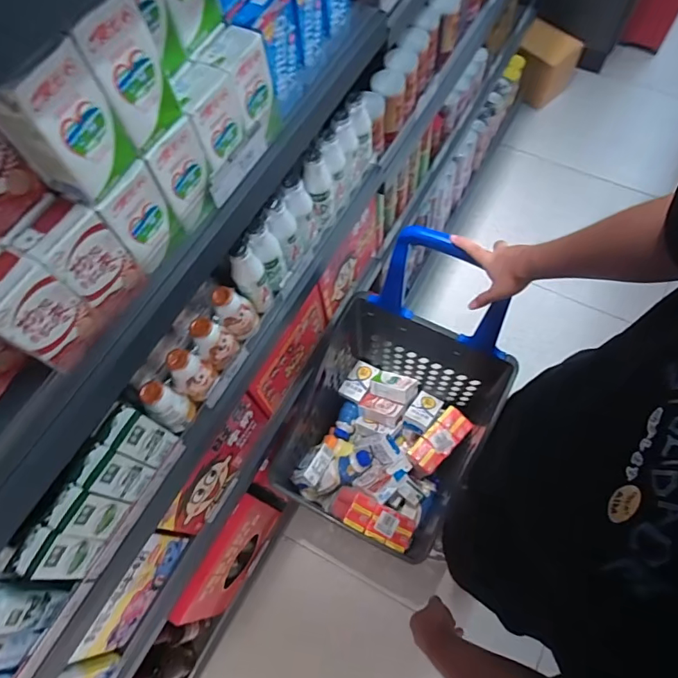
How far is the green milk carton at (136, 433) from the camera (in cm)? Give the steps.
Endpoints: (106, 420), (167, 455)
Actual size ≈ 9.6 cm
Apparent size = √((167 - 106)² + (455 - 420)²) = 70 px
Focal length ≈ 460 px
Distance from the camera = focal length × actual size / apparent size = 460 × 9.6 / 70 = 63.1 cm
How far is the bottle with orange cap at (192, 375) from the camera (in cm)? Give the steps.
Endpoints: (166, 356), (213, 386)
Actual size ≈ 8.2 cm
Apparent size = √((213 - 166)² + (386 - 356)²) = 56 px
Distance from the camera = focal length × actual size / apparent size = 460 × 8.2 / 56 = 67.4 cm
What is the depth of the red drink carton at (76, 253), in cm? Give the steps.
Endpoints: (33, 214), (134, 289)
Actual size ≈ 12.0 cm
Apparent size = √((134 - 33)² + (289 - 214)²) = 126 px
Distance from the camera = focal length × actual size / apparent size = 460 × 12.0 / 126 = 43.8 cm
